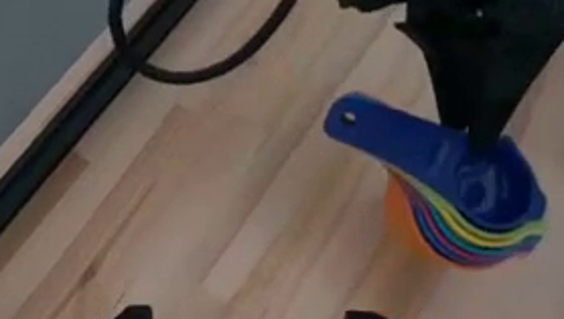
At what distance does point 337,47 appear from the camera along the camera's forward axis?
1.800 feet

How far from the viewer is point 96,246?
443mm

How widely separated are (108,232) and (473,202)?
23.9 cm

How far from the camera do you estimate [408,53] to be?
1.844ft

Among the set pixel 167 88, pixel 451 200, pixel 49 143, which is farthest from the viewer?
pixel 167 88

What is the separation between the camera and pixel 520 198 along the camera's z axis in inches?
15.81

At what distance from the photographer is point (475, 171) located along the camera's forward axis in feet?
1.313

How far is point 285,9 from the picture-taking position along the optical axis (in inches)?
21.30

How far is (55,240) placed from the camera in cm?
43.8

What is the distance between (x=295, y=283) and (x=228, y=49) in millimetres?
190

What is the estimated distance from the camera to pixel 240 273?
0.461m

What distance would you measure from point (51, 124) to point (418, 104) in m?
0.285

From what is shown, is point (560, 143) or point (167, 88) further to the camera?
point (560, 143)

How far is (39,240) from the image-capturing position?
435 millimetres

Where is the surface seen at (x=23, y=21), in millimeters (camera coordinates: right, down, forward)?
(-551, -294, 1372)

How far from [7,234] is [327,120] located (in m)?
0.229

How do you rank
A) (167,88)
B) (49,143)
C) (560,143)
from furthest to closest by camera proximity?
(560,143) → (167,88) → (49,143)

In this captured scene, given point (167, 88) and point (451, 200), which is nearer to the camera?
point (451, 200)

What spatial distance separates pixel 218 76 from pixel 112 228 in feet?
0.477

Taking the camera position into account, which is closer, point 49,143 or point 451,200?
point 451,200

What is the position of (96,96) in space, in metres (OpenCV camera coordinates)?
(-0.136, -0.046, 0.474)

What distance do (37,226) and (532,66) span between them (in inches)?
12.71

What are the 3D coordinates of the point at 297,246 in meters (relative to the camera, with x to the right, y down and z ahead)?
(0.010, 0.064, 0.478)
